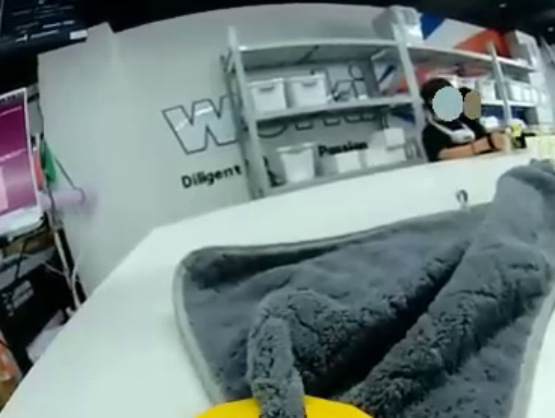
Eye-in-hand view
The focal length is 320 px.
From the viewpoint of this photo, point (112,161) is 247.9 cm away.
In this image, the depth of point (167,396) is roughly 14.7 cm.
A string stretched from point (167,396) to point (548,324) would measure 21.3 cm.
Looking through the camera, point (106,362) is about 19.4 cm away.
The depth at point (120,34) is 244.1 cm.
The distance between the lens and point (226,371) is 14.5 cm.
